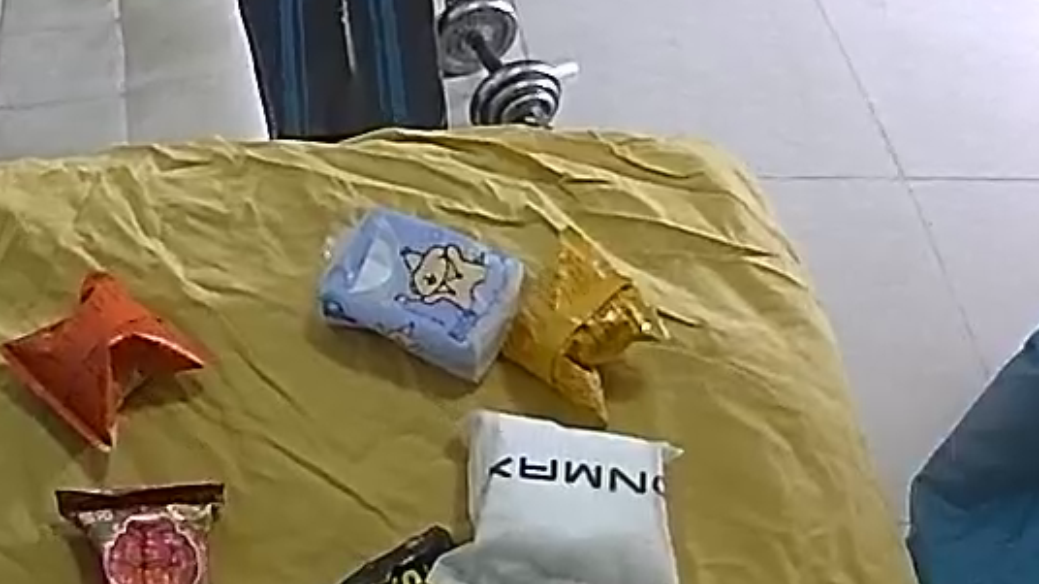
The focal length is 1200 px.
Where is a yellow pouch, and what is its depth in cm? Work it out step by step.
Location: (574, 315)
Opposite edges: (542, 389), (625, 265)
Span in pixels = √((625 - 542)² + (389 - 265)²) = 149 px
Real span ≈ 8.1 cm
Distance = focal length × real span / span in pixels = 1200 × 8.1 / 149 = 65.2 cm
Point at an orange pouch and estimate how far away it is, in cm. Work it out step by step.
Location: (97, 363)
Opposite edges: (43, 407), (156, 312)
Span in pixels = √((156 - 43)² + (407 - 312)²) = 148 px
Real span ≈ 7.9 cm
Distance = focal length × real span / span in pixels = 1200 × 7.9 / 148 = 64.1 cm
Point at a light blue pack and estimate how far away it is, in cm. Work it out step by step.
Location: (427, 295)
Opposite edges: (330, 250), (509, 326)
Span in pixels = √((509 - 330)² + (326 - 250)²) = 194 px
Real span ≈ 10.8 cm
Distance = focal length × real span / span in pixels = 1200 × 10.8 / 194 = 66.8 cm
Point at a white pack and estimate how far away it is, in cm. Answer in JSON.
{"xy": [574, 520], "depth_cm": 55.6}
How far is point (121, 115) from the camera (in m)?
1.170
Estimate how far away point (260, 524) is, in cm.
59.5
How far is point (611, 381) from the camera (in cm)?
64.9
